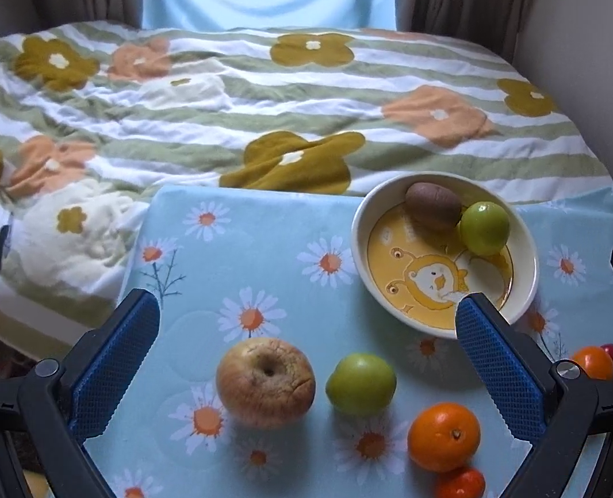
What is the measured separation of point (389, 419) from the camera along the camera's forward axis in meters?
0.265

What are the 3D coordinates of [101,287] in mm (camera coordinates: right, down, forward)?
(-357, 81, 547)

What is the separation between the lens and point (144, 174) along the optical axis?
69.4 centimetres

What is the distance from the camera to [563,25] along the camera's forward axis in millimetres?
818

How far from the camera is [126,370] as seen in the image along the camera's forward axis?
89mm

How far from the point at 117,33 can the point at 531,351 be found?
1.509 m

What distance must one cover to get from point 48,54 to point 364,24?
129.6 cm

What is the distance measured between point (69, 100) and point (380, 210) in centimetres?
95.9

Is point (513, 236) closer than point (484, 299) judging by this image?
No

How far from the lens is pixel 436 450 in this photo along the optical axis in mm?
213

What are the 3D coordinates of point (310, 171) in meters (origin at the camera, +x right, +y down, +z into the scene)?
(0.007, -0.145, 0.656)

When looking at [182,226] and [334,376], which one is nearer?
[334,376]

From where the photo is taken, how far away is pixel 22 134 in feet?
2.217

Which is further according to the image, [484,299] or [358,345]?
[358,345]

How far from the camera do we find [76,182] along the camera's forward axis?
0.654 metres

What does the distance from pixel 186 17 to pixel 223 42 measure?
0.511 meters

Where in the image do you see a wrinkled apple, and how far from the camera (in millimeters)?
(264, 382), 227 millimeters

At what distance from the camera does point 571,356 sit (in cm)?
27.8
